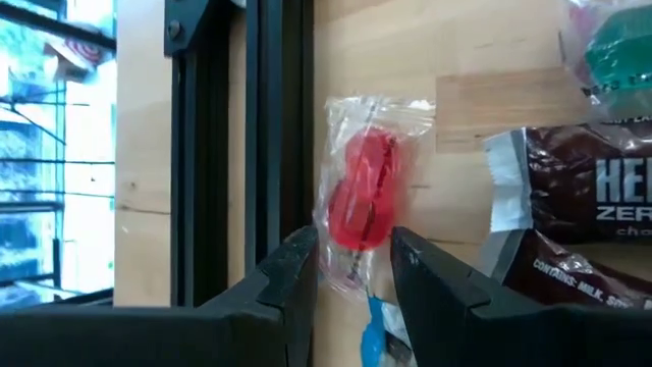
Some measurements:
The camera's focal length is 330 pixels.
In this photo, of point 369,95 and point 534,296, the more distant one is point 369,95.
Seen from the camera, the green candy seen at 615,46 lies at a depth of 74 mm.
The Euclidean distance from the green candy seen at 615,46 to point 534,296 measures 62 mm.
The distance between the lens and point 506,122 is 99 mm.
